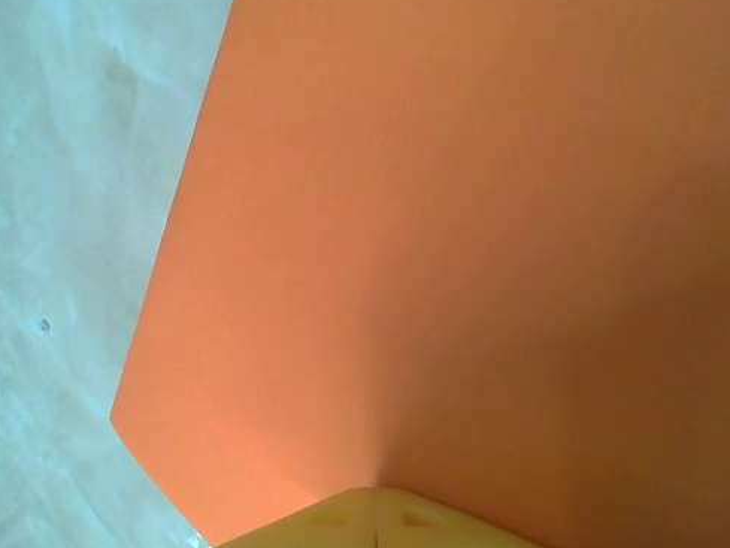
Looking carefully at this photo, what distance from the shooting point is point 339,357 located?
0.085 meters

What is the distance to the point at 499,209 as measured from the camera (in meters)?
0.065

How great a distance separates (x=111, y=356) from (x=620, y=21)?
0.388 ft

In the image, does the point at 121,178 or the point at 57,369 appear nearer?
the point at 121,178

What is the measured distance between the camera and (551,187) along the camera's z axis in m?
0.061

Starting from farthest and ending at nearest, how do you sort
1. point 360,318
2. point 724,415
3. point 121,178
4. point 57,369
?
1. point 57,369
2. point 121,178
3. point 360,318
4. point 724,415

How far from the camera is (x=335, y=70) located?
75mm

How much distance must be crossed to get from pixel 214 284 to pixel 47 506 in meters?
0.123

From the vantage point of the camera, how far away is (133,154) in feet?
0.358

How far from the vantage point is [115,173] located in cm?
11.4

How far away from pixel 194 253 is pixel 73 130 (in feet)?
0.139

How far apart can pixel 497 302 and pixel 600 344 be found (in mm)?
12

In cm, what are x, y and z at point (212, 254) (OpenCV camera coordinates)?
(-2.5, -0.3, 9.9)

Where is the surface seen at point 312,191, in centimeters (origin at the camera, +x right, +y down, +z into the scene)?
(-0.7, -1.1, 8.2)

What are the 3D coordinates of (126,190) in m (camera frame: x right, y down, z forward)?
(-0.046, -0.016, 0.113)

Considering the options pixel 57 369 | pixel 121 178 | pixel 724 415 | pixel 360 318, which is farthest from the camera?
pixel 57 369

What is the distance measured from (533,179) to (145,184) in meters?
0.075

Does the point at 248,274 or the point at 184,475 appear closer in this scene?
the point at 248,274

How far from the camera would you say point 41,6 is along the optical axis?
0.382 ft

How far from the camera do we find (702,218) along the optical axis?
0.175ft

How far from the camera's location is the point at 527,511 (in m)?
0.072

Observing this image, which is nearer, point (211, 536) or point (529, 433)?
point (529, 433)
